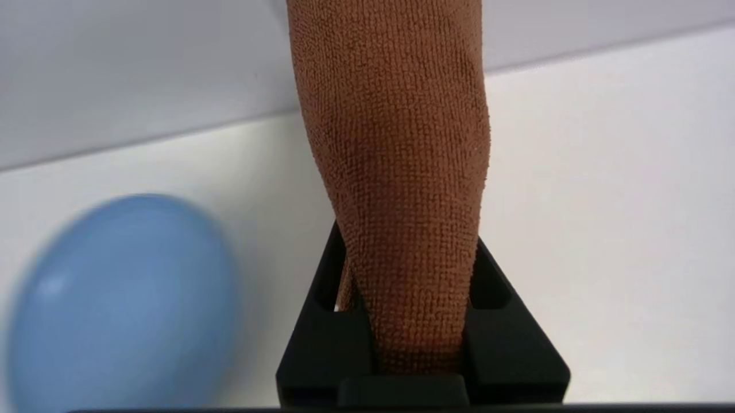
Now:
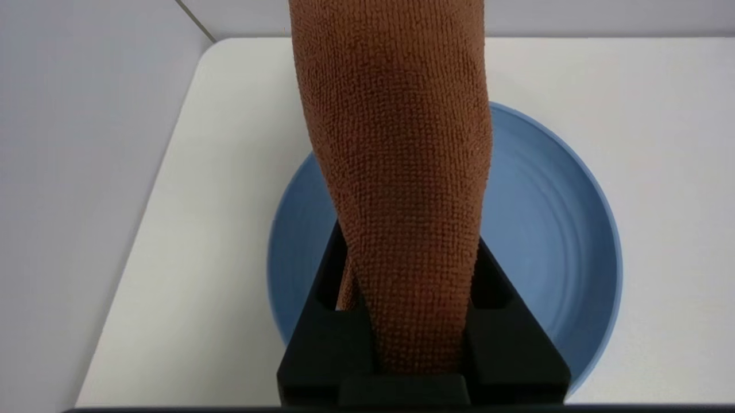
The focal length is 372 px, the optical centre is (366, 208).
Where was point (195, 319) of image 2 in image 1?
out of view
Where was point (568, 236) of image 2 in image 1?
[231, 276]
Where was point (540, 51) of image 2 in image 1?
[218, 139]
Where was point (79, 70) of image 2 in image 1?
out of view
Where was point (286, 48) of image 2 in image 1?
[35, 174]
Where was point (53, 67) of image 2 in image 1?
out of view
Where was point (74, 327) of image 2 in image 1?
out of view
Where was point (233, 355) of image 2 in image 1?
out of view
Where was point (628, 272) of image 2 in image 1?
[277, 289]
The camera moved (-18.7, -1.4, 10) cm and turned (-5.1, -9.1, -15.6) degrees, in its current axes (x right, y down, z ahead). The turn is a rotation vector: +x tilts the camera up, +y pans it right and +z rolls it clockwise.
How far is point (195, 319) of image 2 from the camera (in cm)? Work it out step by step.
In image 1: out of view, so can't triangulate
Depth: about 26.9 cm
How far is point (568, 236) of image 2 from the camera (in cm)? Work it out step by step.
In image 1: (231, 276)
Lens distortion: small
Without the rotation = (231, 276) rotated by (5.1, 9.1, 15.6) degrees = (287, 211)
Parallax in x = 287 - 568 = -281 px
Pixels from centre = 287 - 366 = -79 px
Depth = (focal length * move right - pixels from centre * move ahead) / parallax = (372 * (-18.7) - (-79) * 10) / (-281) = (-6956.4 - (-790)) / (-281) = -6166.4 / (-281) = 21.9 cm
